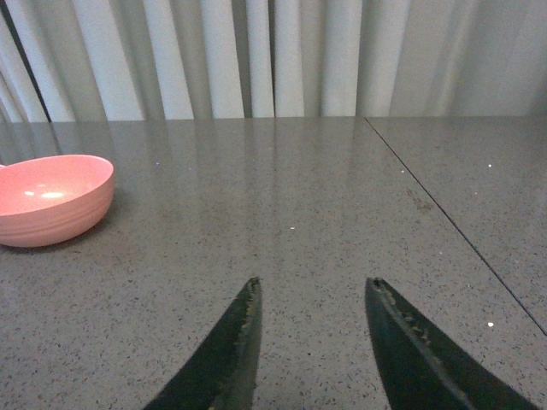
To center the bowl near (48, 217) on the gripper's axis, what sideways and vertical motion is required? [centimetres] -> 20 left / 8 down
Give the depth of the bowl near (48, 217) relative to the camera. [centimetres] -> 28
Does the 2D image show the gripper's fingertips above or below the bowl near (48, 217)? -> below
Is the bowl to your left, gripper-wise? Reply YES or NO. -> YES
